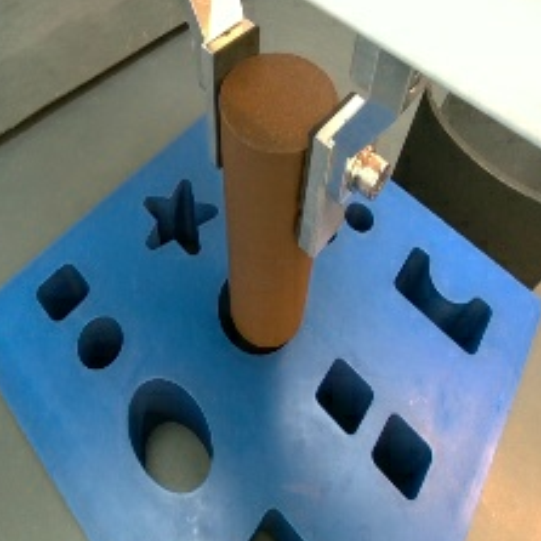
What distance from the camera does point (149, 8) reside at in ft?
1.224

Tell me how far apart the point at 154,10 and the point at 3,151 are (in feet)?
0.587

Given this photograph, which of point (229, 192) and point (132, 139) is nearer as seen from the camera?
point (229, 192)

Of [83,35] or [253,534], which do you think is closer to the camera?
[253,534]

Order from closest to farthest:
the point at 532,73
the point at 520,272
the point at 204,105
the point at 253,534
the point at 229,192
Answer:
1. the point at 532,73
2. the point at 229,192
3. the point at 253,534
4. the point at 520,272
5. the point at 204,105

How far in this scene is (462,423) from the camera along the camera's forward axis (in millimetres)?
191

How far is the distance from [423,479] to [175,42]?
37.4 centimetres

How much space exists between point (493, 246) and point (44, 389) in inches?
11.73

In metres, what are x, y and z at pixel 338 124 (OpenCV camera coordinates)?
(0.020, -0.032, 0.112)

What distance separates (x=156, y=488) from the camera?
0.530 ft

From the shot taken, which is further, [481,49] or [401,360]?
[401,360]

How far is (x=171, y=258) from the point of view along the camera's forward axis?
8.39 inches

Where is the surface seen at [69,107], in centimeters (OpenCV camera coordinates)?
(-18.5, -11.2, 33.4)

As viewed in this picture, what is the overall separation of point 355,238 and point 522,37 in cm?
17.1

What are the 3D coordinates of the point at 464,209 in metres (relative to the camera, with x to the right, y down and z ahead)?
(0.143, -0.034, 0.288)

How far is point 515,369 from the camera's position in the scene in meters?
0.207

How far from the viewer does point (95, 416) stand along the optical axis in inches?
6.74

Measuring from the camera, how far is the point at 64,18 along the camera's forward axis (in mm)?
324

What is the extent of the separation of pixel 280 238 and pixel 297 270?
2.0 cm

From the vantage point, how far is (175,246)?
0.217 meters

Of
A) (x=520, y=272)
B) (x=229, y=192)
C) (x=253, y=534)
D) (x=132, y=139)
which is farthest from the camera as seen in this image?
(x=132, y=139)

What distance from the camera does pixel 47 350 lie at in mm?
182

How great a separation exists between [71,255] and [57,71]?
191mm
